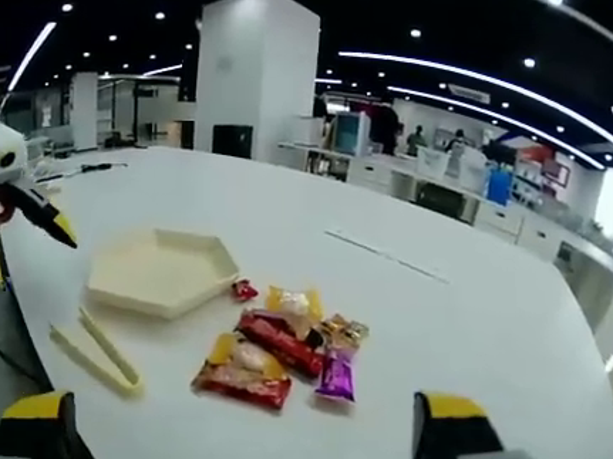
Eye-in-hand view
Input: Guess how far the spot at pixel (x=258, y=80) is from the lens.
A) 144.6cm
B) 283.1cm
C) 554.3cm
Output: B
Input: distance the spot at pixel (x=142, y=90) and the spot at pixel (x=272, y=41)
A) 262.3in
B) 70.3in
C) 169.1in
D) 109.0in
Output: C
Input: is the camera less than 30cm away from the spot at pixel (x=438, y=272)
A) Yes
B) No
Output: B
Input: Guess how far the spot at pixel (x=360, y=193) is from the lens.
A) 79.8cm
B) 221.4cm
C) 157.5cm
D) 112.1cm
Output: D
